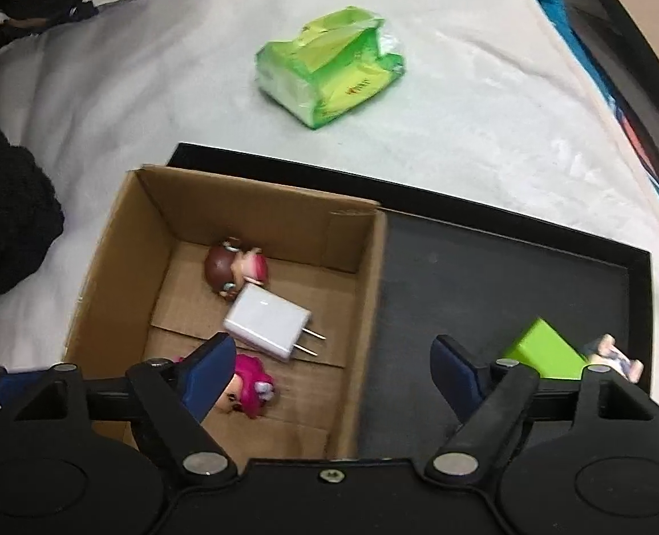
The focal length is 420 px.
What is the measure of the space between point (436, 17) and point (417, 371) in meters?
0.420

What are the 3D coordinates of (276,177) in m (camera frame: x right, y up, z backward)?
(-0.042, 0.071, -0.333)

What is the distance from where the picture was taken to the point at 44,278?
0.319m

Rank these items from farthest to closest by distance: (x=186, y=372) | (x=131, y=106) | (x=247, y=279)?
(x=131, y=106)
(x=247, y=279)
(x=186, y=372)

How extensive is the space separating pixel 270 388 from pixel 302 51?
0.291 meters

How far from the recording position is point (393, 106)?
39.4 centimetres

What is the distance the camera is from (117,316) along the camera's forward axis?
244mm

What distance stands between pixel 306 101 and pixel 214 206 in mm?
165

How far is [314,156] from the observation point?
1.213ft

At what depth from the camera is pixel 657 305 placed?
29.9cm

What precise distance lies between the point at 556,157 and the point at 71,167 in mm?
489

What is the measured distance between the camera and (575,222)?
1.103 feet

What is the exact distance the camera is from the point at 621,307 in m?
0.305

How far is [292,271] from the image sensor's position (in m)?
0.306

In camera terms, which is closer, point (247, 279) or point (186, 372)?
point (186, 372)

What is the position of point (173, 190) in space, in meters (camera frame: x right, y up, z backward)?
(-0.097, 0.047, -0.249)

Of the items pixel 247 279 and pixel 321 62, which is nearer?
pixel 247 279

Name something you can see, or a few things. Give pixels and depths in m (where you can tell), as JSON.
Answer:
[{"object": "black tray", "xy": [520, 274], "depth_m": 0.317}, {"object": "green tissue pack", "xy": [328, 68], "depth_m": 0.375}, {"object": "small figurine", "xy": [614, 356]}, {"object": "green block", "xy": [545, 353], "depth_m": 0.250}]
